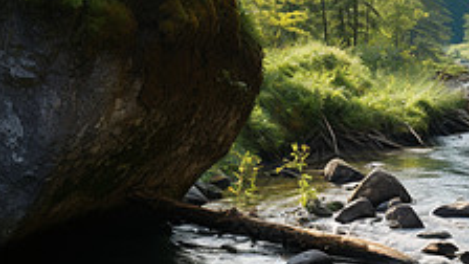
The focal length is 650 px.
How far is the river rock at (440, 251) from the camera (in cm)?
685.5
